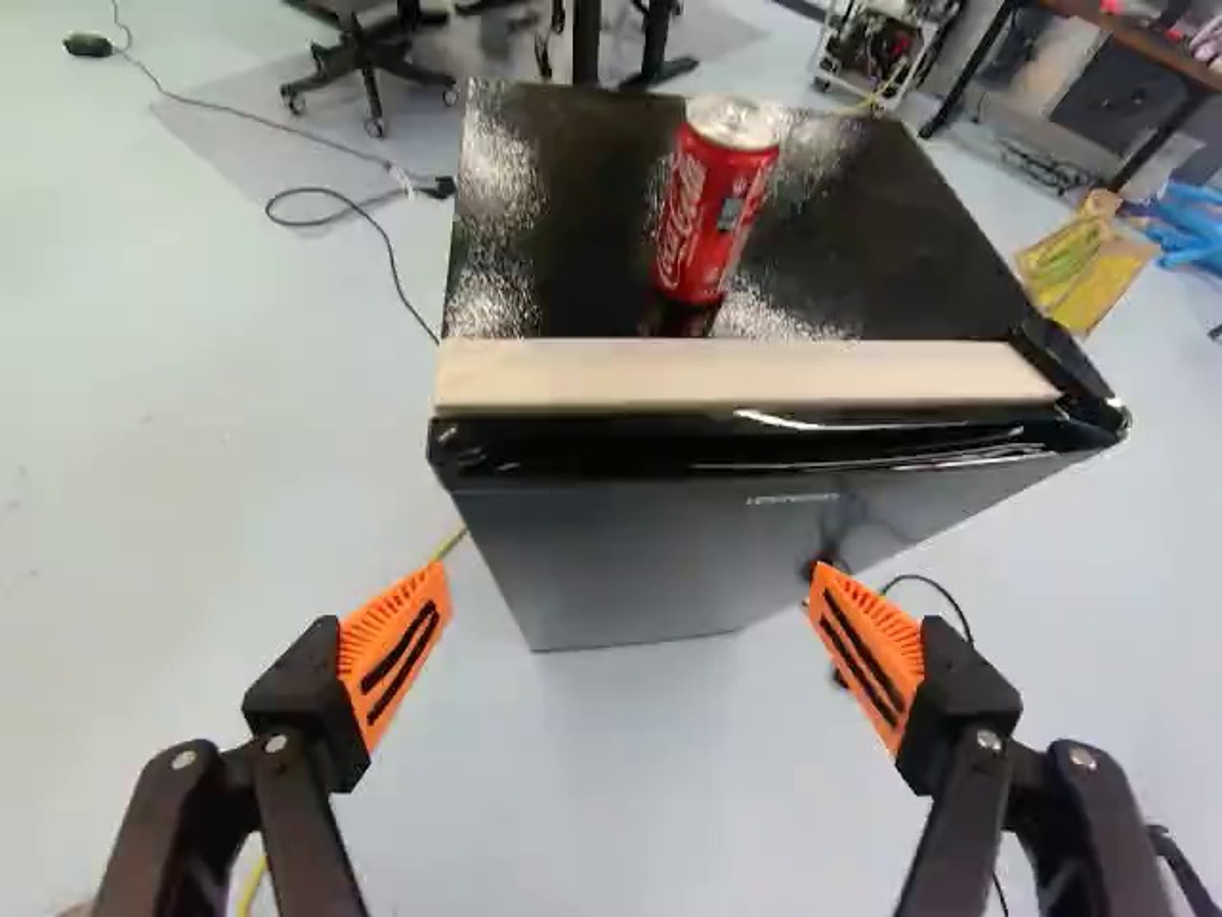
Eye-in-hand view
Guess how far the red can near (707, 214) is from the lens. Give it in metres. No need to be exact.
Around 0.28m
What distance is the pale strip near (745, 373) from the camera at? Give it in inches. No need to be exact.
Around 12in
